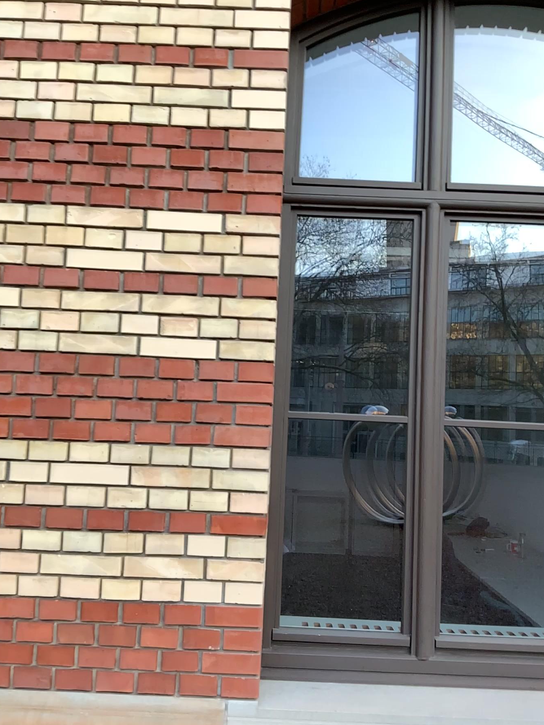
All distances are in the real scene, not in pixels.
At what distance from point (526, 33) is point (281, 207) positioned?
1.47 metres

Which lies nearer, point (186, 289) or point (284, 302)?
point (186, 289)

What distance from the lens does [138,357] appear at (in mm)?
2117

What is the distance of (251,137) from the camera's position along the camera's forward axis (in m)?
2.18

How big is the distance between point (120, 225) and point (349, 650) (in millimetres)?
1648

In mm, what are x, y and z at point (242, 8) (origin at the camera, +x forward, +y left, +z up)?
(2213, 102, 1211)

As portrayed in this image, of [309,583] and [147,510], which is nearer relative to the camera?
[147,510]

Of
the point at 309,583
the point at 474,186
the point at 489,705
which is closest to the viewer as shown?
the point at 489,705

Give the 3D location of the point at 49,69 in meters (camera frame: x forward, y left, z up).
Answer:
(2.20, 0.75, 0.99)

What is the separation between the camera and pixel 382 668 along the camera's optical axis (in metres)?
2.20

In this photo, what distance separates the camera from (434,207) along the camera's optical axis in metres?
2.38

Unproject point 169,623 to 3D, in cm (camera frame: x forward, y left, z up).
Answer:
(205, 32, -82)

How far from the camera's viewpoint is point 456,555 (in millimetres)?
4084

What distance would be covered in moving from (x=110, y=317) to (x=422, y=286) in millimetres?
1108

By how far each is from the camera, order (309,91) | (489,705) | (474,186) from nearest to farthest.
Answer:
(489,705) < (474,186) < (309,91)

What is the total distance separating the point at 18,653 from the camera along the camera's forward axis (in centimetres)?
205

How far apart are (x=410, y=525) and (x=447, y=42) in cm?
184

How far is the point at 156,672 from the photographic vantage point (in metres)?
2.04

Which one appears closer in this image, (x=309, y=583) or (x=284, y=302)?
(x=284, y=302)

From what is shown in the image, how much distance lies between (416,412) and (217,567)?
34.5 inches

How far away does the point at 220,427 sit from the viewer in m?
2.09

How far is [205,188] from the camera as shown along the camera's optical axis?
2156mm

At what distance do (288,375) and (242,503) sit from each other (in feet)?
1.75
